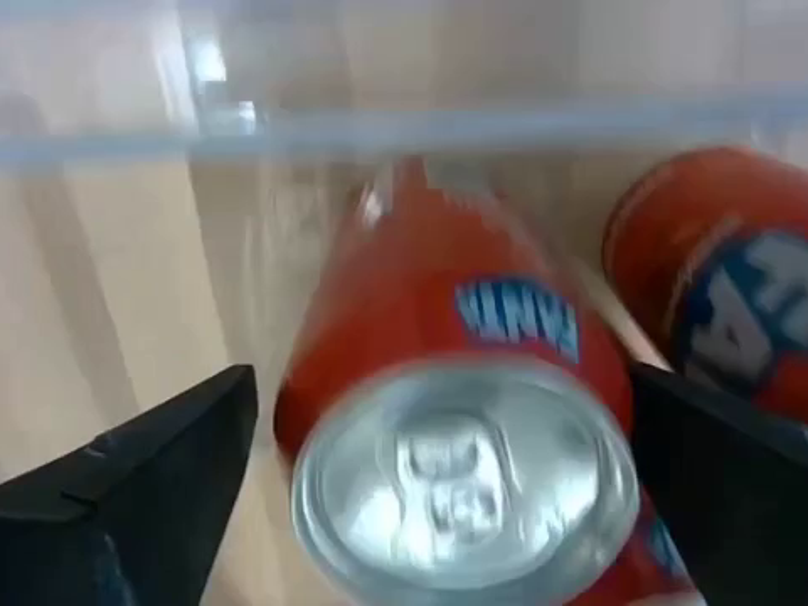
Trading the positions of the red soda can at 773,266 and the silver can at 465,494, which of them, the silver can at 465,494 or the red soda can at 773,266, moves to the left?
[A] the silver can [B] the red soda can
[B] the red soda can

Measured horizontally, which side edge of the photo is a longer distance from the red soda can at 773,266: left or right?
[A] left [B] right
[A] left

